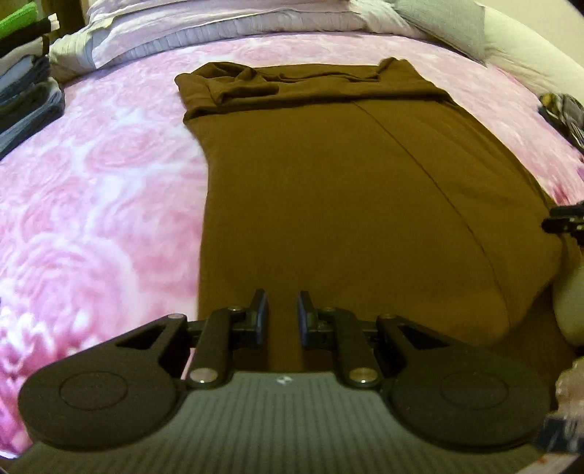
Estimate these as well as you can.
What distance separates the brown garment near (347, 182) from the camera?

22.3 centimeters

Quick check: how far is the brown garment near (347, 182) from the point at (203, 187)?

12.2 centimeters

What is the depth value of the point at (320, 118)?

29.4 centimeters

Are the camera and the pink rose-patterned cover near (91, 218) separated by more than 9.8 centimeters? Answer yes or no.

Yes

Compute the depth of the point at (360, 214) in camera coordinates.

20.2 centimeters

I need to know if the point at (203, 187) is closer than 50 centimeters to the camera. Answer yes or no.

Yes

